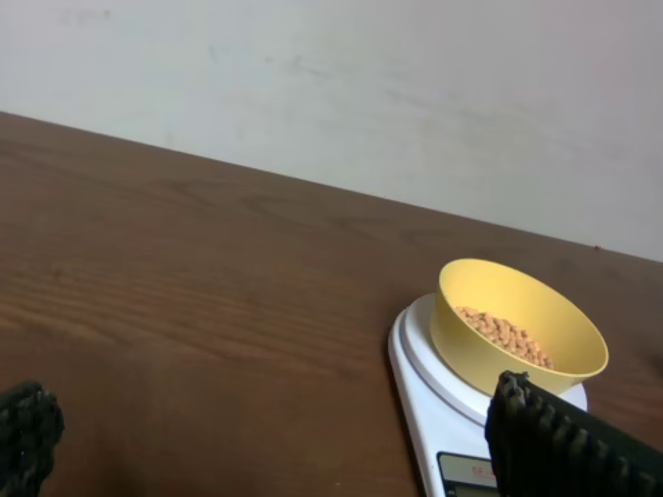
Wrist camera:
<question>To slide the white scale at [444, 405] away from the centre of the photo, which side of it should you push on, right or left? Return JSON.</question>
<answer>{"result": "left"}</answer>
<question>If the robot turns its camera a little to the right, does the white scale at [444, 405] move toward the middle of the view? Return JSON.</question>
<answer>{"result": "yes"}</answer>
